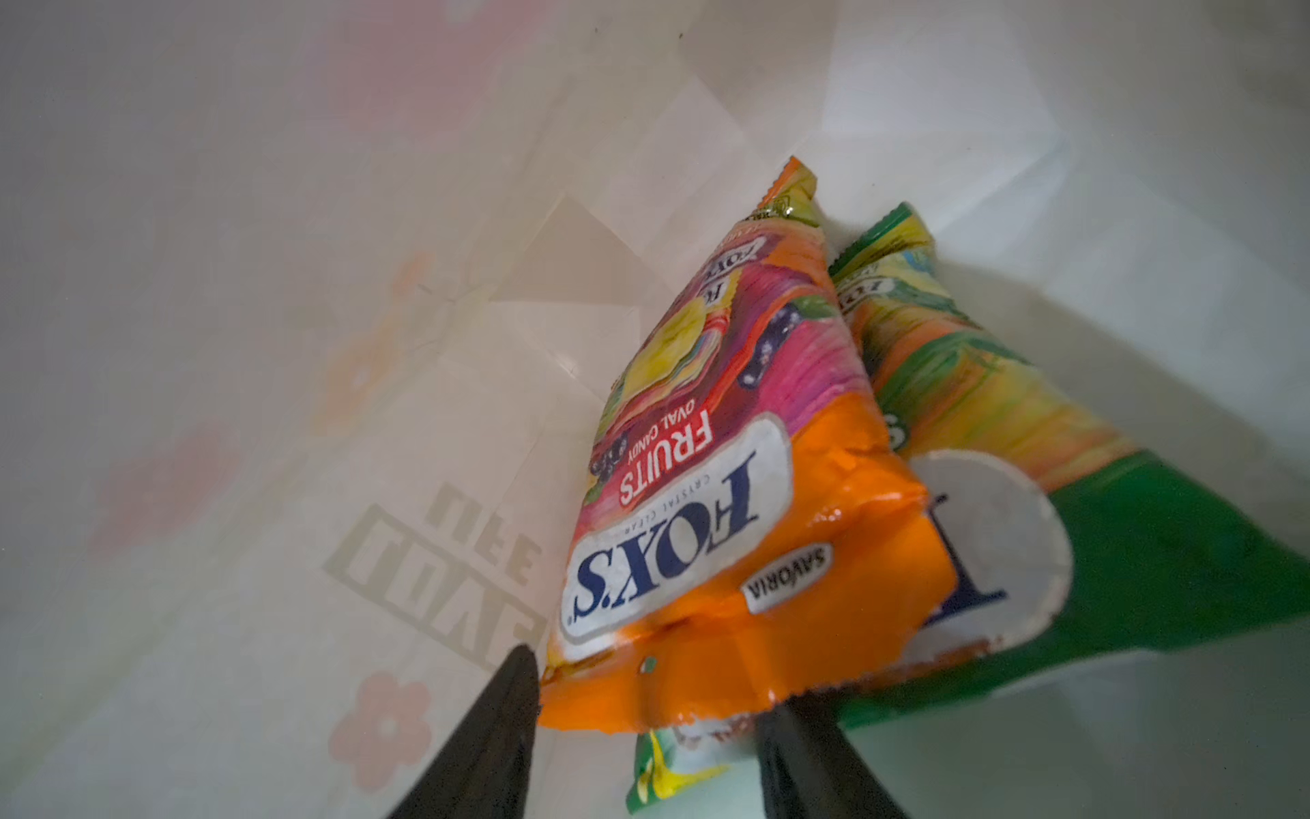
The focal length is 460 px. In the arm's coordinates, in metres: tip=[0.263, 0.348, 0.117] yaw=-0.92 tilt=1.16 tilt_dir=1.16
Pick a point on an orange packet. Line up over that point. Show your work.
Orange packet: pixel (715, 510)
Spot straight below the gripper: (691, 666)
Offset right in the image ≈ 0.006 m
Offset up in the image ≈ 0.033 m
Image right, in the arm's axes = (cos(yaw), sin(yaw)) = (cos(-0.92), sin(-0.92)) = (0.606, -0.796)
Image up, in the arm's axes = (-sin(yaw), cos(yaw)) = (0.796, 0.606)
Move = offset right * image right + offset up * image up = 0.006 * (0.606, -0.796) + 0.033 * (0.796, 0.606) = (0.030, 0.015) m
Target = tip + move = (0.263, 0.348) + (0.030, 0.015) = (0.293, 0.363) m
Distance to move = sqrt(0.030^2 + 0.015^2) = 0.034 m
Lined up before moving (within 0.02 m)? 0.034 >= 0.02, so no
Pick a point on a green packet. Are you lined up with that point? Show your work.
Green packet: pixel (1063, 497)
Spot straight below the gripper: (691, 666)
Offset right in the image ≈ 0.071 m
Offset up in the image ≈ 0.026 m
Image right, in the arm's axes = (cos(yaw), sin(yaw)) = (cos(-0.92), sin(-0.92)) = (0.606, -0.796)
Image up, in the arm's axes = (-sin(yaw), cos(yaw)) = (0.796, 0.606)
Move = offset right * image right + offset up * image up = 0.071 * (0.606, -0.796) + 0.026 * (0.796, 0.606) = (0.064, -0.041) m
Target = tip + move = (0.263, 0.348) + (0.064, -0.041) = (0.327, 0.307) m
Distance to move = sqrt(0.064^2 + (-0.041)^2) = 0.076 m
Lined up (within 0.02 m)? 0.076 >= 0.02, so no
